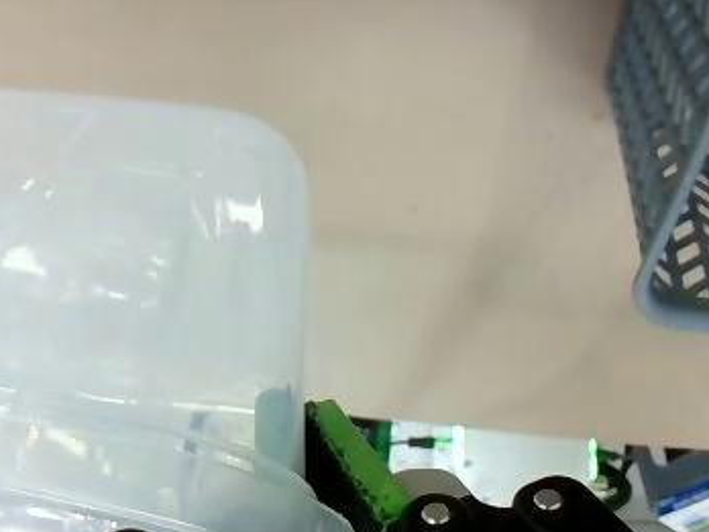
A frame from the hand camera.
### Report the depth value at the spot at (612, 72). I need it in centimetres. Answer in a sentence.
The camera is 31.7 cm from the spot at (612, 72).

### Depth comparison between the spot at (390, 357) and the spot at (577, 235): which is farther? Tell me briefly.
The spot at (390, 357), I'd say.

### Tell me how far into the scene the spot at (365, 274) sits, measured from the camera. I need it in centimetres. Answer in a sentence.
That's 43.1 cm.

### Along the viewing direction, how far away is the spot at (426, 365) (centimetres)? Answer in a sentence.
The spot at (426, 365) sits about 49.3 cm away.

